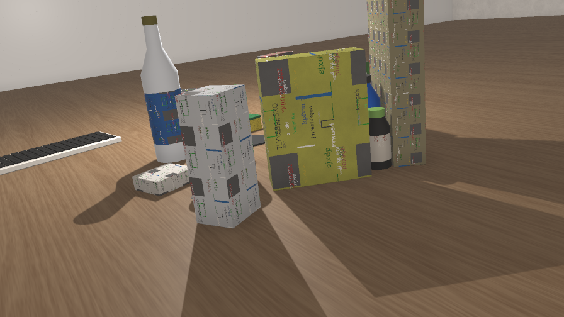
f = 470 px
How far is the bottle near (x=161, y=95) from me, looking through this camera?
A. 47.0 cm
B. 97.0 cm

B

What depth does the camera see the keyboard near (x=55, y=151) at?
A. 115.6 cm
B. 180.5 cm

A

I'm trying to figure out how much farther back the box near (x=162, y=179) is than the spot at (x=213, y=180). Any idea?
A. 16.9 cm
B. 28.9 cm
C. 49.3 cm

A

How far do you reckon the spot at (x=227, y=202) is from the bottle near (x=161, y=95)?
A. 108.4 cm
B. 40.5 cm
C. 177.4 cm
D. 66.3 cm

B

